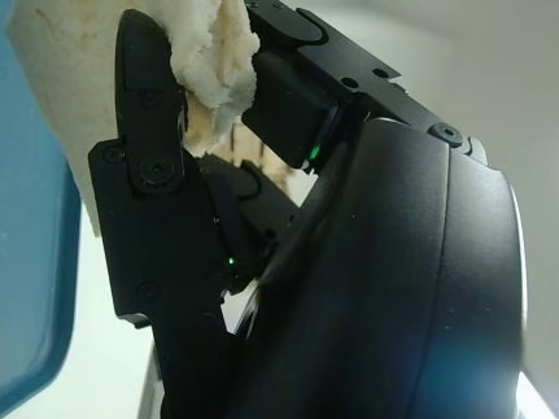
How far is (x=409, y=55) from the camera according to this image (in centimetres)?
414.8

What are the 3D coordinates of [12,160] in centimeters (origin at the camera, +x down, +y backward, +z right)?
(-2.6, -19.5, -14.2)

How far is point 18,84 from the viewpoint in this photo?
0.650 feet

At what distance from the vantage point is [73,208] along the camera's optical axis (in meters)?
0.26

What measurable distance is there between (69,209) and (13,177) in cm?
6.1

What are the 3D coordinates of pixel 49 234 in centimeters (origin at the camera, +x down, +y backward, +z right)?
(1.6, -23.6, -14.6)

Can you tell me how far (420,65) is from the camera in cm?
413.6

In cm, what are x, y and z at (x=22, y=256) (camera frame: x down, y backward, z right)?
(2.6, -20.7, -14.5)

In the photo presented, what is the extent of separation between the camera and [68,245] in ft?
0.83

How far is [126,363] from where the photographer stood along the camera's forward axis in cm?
44.1

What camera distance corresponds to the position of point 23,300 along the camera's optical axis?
0.21m

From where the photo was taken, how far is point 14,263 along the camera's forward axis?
0.656 ft

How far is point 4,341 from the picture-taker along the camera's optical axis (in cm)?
19.2
